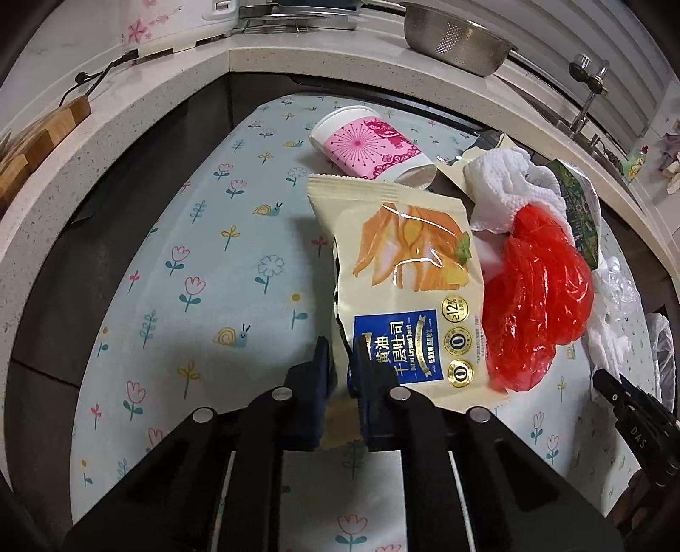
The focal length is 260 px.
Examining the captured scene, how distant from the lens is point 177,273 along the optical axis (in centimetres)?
14.8

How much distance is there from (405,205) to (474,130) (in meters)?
0.295

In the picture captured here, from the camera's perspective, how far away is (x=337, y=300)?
0.124m

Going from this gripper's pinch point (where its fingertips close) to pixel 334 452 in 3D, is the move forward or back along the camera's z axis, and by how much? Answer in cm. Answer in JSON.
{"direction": "back", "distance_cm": 2.1}

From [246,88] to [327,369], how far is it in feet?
1.330

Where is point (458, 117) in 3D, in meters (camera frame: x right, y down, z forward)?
(0.169, -0.227, 0.299)

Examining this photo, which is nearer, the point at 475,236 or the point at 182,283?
the point at 182,283

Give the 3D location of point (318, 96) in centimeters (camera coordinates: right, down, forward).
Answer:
(-3.1, -25.4, 30.7)

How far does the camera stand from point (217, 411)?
11.1cm

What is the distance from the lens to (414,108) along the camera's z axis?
1.007ft

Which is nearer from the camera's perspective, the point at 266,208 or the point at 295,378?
the point at 295,378

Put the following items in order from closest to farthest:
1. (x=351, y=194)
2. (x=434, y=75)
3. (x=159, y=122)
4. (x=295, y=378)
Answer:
(x=295, y=378) → (x=351, y=194) → (x=159, y=122) → (x=434, y=75)

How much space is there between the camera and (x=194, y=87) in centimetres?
21.4

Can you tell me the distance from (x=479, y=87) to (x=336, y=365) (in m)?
0.444

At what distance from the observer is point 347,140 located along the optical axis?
0.181 meters

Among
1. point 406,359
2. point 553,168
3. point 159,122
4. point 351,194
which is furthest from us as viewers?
point 159,122

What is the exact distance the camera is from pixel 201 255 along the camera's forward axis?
0.517 ft

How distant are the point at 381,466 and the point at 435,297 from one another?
0.301 ft

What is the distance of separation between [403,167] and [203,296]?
0.160 m

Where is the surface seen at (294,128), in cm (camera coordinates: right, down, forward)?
(-5.2, -16.3, 25.5)

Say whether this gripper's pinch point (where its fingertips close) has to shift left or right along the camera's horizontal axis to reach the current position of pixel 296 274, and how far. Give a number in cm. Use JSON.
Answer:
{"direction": "left", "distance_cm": 2.7}

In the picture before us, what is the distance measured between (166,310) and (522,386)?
0.213m

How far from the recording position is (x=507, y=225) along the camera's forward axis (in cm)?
17.4

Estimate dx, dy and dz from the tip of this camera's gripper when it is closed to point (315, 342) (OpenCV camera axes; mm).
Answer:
(-14, 2, 8)

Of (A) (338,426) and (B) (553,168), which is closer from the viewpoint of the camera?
(A) (338,426)

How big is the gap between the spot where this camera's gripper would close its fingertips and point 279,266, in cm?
6.4

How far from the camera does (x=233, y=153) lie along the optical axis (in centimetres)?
22.1
